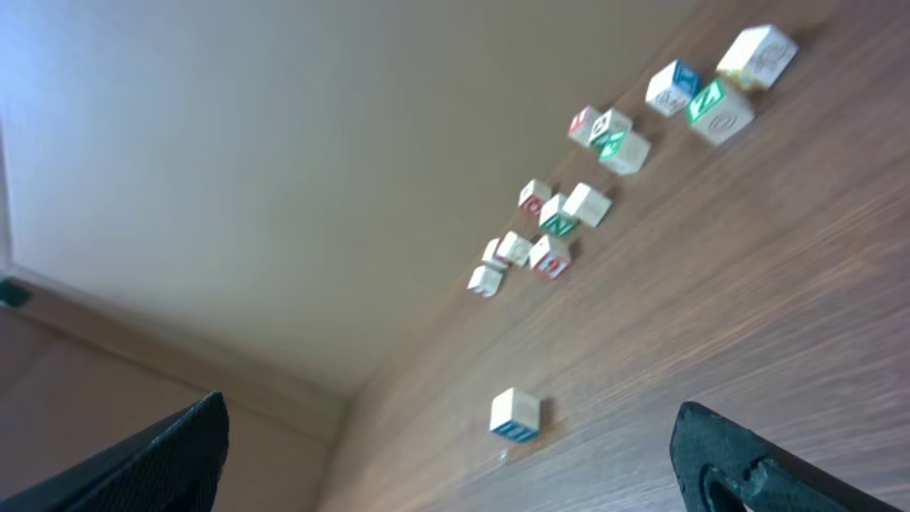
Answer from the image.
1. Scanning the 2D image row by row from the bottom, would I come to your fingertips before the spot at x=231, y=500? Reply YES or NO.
NO.
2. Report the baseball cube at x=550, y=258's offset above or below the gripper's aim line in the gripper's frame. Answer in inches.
down: 5.0
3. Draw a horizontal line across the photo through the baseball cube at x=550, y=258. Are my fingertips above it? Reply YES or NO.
NO.
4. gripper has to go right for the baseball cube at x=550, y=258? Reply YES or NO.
YES.
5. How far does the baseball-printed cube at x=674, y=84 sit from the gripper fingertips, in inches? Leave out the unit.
16.2
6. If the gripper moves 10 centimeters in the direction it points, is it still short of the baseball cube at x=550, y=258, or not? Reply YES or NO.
YES.
